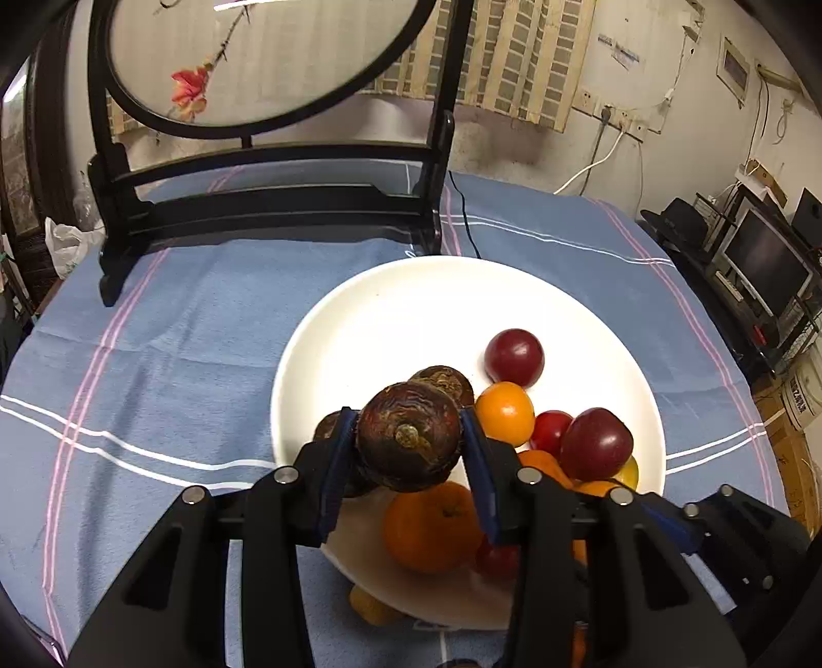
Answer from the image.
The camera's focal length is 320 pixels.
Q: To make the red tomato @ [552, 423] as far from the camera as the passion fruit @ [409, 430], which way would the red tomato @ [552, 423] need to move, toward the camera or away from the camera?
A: Toward the camera.
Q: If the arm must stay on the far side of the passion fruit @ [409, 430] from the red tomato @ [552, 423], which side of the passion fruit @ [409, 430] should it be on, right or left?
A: Left.
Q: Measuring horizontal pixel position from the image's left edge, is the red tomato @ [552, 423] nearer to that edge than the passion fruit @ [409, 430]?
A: No.
